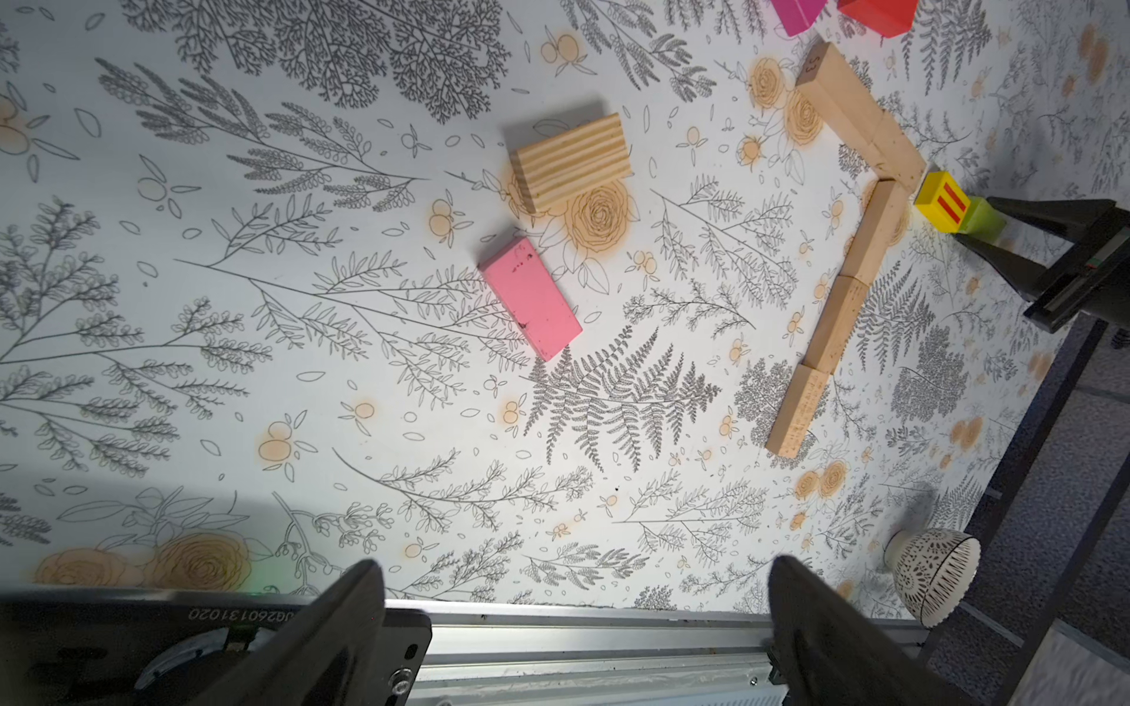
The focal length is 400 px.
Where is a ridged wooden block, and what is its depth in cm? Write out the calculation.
Location: (571, 163)
Edge pixels: (516, 186), (627, 144)
Apparent size = √((627 - 516)² + (186 - 144)²) = 119 px
Real size ≈ 6.3 cm
Depth = focal length · real size / apparent size = 400 · 6.3 / 119 = 21.2 cm
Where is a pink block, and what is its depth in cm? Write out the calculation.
Location: (528, 300)
Edge pixels: (508, 311), (552, 279)
Apparent size = √((552 - 508)² + (311 - 279)²) = 54 px
Real size ≈ 2.9 cm
Depth = focal length · real size / apparent size = 400 · 2.9 / 54 = 21.5 cm
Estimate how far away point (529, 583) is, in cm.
28.0
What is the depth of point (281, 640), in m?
0.068
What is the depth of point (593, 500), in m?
0.284
